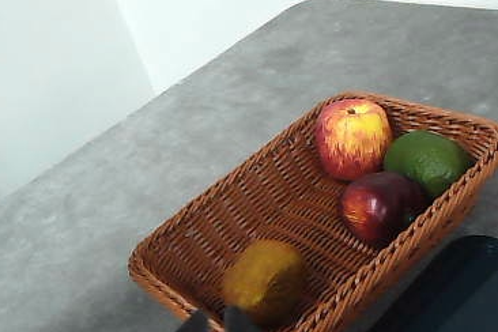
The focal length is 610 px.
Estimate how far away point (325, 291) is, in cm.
48.9
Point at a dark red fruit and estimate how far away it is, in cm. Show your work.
Location: (380, 206)
Edge pixels: (351, 229), (408, 178)
Span in pixels = sqrt((408 - 351)**2 + (229 - 178)**2) = 76 px
Physical span ~ 6.0 cm
Depth = focal length * physical span / span in pixels = 610 * 6.0 / 76 = 48.2 cm
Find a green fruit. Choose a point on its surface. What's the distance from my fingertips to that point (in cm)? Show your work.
Where the fingertips would meet: pixel (218, 329), depth ~ 12.3 cm
Green fruit: pixel (430, 161), depth ~ 49.0 cm
Forward = object depth - fingertip depth = 49.0 - 12.3 = 36.7 cm
Right of the fingertips ~ 17.2 cm
Down from the fingertips ~ -4.6 cm
Straight-line distance = sqrt(forward**2 + right**2 + down**2) = sqrt(36.7**2 + 17.2**2 + (-4.6)**2) = 40.8 cm
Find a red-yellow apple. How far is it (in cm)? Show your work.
Location: (353, 136)
Edge pixels: (317, 149), (389, 125)
Span in pixels = sqrt((389 - 317)**2 + (149 - 125)**2) = 76 px
Physical span ~ 6.7 cm
Depth = focal length * physical span / span in pixels = 610 * 6.7 / 76 = 53.8 cm
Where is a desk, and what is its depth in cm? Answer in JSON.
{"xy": [41, 293], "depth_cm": 61.3}
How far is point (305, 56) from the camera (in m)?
0.851
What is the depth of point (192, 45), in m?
1.365
